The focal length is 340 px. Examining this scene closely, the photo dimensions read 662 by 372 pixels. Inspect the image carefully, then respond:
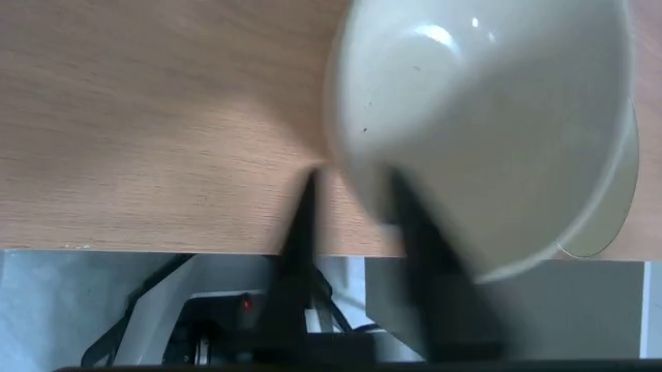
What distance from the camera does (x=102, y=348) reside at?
695mm

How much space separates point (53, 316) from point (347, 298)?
770mm

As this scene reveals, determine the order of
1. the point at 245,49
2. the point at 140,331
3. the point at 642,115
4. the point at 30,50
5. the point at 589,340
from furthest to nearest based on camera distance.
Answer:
the point at 140,331, the point at 589,340, the point at 642,115, the point at 245,49, the point at 30,50

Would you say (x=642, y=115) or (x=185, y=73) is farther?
(x=642, y=115)

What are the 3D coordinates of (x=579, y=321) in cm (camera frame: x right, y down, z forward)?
(36.5, 19.2, 48.7)

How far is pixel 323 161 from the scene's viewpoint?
159mm

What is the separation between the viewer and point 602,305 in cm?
46.3

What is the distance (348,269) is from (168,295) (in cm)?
55.6

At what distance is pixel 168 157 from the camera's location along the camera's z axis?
0.125m

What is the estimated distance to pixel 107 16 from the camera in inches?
4.46

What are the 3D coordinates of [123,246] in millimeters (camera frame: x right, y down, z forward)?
(-79, 21, 128)

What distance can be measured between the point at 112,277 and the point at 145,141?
862 mm

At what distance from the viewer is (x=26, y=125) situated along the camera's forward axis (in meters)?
0.105

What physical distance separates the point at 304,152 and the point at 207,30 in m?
0.062

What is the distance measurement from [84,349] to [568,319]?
1031mm

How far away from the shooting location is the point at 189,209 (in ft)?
0.438

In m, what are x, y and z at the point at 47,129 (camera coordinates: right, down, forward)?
(-0.091, -0.020, 0.107)

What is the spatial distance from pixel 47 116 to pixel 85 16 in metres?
0.036

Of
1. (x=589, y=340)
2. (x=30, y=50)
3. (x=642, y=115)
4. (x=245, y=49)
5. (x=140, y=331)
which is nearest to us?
(x=30, y=50)

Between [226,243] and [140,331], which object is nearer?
[226,243]

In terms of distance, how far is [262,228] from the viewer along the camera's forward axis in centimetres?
14.9

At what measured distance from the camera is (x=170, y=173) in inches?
4.99

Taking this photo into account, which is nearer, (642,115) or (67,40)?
(67,40)
